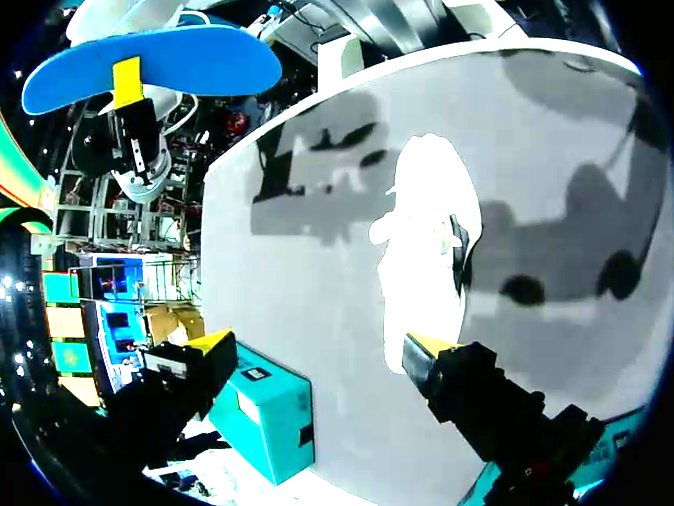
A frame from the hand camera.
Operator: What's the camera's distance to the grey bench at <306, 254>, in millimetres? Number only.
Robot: 454
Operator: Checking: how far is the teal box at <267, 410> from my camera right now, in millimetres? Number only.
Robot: 344
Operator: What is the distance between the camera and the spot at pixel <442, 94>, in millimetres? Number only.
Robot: 279
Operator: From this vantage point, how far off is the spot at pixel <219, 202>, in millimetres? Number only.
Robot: 729
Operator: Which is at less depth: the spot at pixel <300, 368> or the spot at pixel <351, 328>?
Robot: spot at pixel <351, 328>
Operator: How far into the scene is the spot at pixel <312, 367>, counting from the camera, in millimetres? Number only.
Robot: 440
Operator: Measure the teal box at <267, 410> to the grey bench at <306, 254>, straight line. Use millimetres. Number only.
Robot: 319
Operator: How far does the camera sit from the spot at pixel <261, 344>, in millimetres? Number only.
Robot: 553
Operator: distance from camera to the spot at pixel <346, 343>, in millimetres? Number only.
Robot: 391
